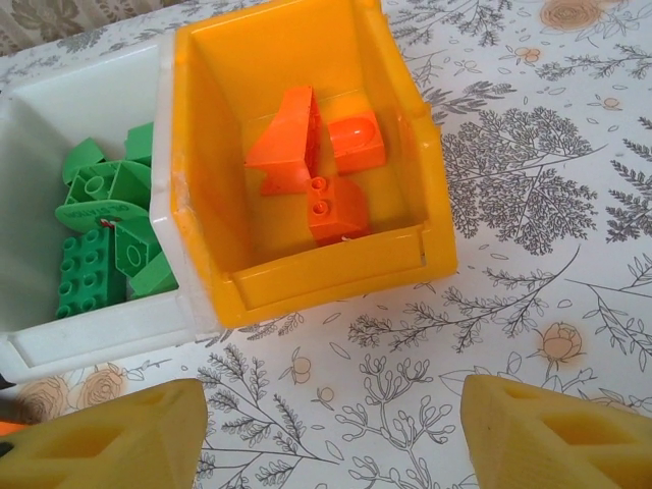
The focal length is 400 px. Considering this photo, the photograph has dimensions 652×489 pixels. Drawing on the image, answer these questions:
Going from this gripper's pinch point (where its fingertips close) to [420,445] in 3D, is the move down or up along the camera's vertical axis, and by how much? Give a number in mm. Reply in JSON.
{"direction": "down", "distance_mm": 58}

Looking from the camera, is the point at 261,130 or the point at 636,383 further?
the point at 261,130

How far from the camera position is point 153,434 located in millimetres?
68

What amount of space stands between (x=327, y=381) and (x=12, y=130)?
24.1cm

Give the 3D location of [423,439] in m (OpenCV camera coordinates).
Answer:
(0.044, 0.091, 0.184)

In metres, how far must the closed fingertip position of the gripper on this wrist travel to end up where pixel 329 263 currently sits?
0.098

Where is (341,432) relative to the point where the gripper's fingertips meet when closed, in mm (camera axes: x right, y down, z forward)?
(5, 56, 99)

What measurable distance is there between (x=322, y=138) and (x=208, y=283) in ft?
0.457

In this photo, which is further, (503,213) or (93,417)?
(503,213)

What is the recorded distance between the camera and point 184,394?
82mm

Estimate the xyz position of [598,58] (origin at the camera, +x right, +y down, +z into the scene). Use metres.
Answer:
(0.183, -0.126, 0.267)

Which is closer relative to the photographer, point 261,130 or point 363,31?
point 363,31

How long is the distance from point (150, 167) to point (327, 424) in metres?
0.188

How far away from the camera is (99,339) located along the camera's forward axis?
201 millimetres

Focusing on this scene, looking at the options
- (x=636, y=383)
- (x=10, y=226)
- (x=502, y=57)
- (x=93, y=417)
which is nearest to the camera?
(x=93, y=417)

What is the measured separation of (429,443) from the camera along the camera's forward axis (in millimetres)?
182

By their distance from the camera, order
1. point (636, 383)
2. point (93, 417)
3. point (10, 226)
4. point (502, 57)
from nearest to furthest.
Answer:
point (93, 417), point (636, 383), point (10, 226), point (502, 57)

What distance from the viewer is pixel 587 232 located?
213 millimetres

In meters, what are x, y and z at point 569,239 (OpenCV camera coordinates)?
(0.130, -0.002, 0.213)

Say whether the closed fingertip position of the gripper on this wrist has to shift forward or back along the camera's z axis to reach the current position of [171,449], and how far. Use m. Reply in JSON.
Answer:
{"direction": "back", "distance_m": 0.018}

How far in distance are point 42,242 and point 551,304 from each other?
0.292m

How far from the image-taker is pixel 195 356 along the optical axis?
0.227 meters

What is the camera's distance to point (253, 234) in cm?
25.3

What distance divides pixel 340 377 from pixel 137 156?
7.66 inches

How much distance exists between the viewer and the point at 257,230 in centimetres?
25.4

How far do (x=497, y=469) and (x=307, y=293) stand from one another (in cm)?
12.6

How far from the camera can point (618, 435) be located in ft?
0.211
